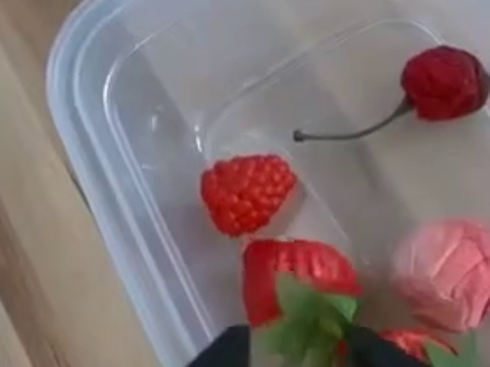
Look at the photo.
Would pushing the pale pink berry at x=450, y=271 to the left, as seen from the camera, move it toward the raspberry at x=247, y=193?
yes
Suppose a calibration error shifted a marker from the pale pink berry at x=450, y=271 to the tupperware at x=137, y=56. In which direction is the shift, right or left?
left
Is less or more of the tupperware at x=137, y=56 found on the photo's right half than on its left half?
less
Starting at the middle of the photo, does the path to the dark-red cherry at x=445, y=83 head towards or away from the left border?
away from
